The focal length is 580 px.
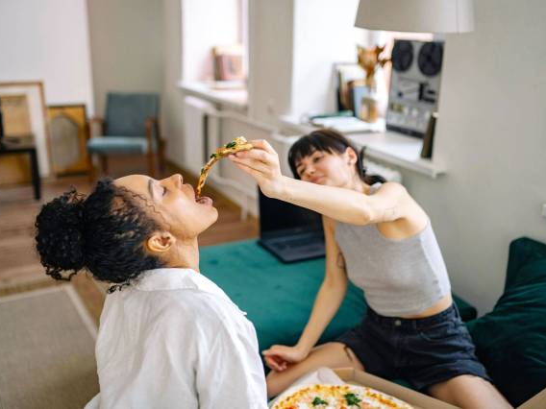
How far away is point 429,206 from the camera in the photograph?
2713 millimetres

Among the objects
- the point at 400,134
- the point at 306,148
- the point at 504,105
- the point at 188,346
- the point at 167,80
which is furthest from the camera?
the point at 167,80

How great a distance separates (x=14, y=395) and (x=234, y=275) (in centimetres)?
103

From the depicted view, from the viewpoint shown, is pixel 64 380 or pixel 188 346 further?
pixel 64 380

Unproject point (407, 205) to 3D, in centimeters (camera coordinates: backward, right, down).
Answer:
(-175, 40, 0)

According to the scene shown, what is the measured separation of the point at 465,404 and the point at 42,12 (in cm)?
490

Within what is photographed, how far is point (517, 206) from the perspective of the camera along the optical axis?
7.26 feet

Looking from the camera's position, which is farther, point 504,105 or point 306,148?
point 504,105

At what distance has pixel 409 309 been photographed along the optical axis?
1.84 m

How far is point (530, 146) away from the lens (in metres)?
2.12

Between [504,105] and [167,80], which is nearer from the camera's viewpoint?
[504,105]

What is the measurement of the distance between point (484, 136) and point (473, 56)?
324 millimetres

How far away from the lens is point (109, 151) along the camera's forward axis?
16.9 feet

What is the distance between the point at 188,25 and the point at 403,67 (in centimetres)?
271

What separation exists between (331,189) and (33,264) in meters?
2.76

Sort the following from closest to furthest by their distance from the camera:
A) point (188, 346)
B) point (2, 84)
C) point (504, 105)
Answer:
point (188, 346), point (504, 105), point (2, 84)

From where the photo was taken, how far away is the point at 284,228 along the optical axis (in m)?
3.14

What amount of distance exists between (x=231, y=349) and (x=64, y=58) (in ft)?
16.0

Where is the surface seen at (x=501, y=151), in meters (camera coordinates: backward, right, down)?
(-2.25, 0.89, -0.21)

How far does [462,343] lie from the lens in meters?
1.82

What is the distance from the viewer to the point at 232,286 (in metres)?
2.50

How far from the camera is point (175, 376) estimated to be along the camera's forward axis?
1087mm

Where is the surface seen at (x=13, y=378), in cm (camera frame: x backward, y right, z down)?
(-251, -112, 75)
